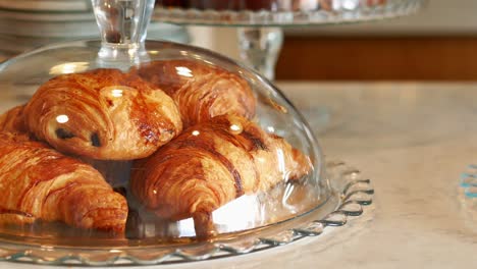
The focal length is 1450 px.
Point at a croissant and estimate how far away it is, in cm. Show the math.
Location: (214, 168)
Endpoints: (133, 191), (298, 150)
Size in pixels = sqrt((298 - 133)^2 + (191 - 150)^2) = 170 px
Physical size ≈ 11.8 cm
Depth = focal length * physical size / size in pixels = 1450 * 11.8 / 170 = 100.6 cm
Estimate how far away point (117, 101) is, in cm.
101.6
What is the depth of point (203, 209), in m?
0.989
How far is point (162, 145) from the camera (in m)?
1.013
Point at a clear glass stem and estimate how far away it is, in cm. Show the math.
Location: (261, 48)
Endpoints: (252, 28), (273, 78)
Size in pixels = sqrt((273 - 252)^2 + (78 - 28)^2) = 54 px
Physical size ≈ 6.2 cm
Depth = focal length * physical size / size in pixels = 1450 * 6.2 / 54 = 166.5 cm
